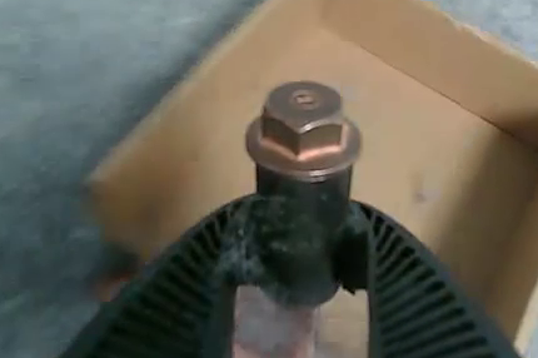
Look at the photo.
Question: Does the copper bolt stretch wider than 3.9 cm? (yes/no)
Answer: No.

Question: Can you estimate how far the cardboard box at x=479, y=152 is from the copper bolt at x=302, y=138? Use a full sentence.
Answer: Going straight from the copper bolt at x=302, y=138 to the cardboard box at x=479, y=152 covers 20.4 cm.

